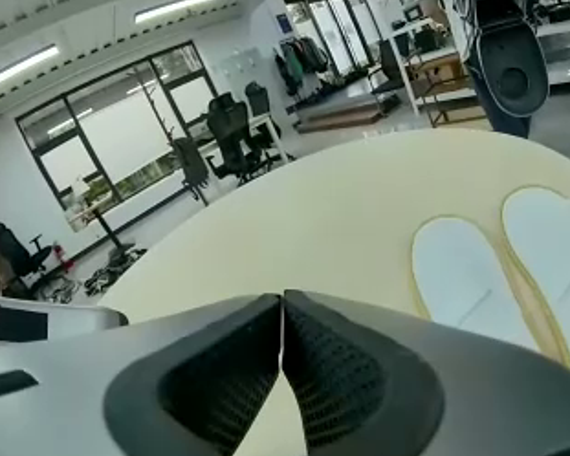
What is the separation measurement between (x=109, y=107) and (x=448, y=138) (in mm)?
5211

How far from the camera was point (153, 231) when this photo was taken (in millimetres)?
3632

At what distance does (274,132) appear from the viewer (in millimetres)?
3039

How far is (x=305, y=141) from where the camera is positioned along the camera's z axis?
4.16 m

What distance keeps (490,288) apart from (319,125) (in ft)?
14.56

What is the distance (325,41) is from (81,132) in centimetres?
509.5

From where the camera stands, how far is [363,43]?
5.21 meters

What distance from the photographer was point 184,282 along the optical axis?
559 millimetres

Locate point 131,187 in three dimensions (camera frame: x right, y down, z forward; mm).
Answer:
(-2731, -613, 4537)

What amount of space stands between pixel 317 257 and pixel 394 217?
14.3cm

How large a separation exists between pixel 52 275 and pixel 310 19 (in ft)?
21.89

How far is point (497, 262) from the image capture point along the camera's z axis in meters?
0.28

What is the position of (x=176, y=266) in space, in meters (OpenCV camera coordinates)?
(-0.249, 0.096, 0.638)

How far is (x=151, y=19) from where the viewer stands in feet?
10.84

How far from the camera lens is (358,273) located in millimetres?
384

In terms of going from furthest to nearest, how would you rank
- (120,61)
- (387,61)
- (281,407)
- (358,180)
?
(120,61) → (387,61) → (358,180) → (281,407)

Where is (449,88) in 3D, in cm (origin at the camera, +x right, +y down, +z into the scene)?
(158.7, -123.3, 216.6)

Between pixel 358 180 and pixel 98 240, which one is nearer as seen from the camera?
pixel 358 180

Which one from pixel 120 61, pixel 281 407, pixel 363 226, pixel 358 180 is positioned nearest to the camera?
pixel 281 407

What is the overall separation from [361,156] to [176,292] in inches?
21.87

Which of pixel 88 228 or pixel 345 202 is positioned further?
pixel 88 228

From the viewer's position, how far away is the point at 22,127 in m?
3.30

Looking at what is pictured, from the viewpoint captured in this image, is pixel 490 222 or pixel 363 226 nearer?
pixel 490 222
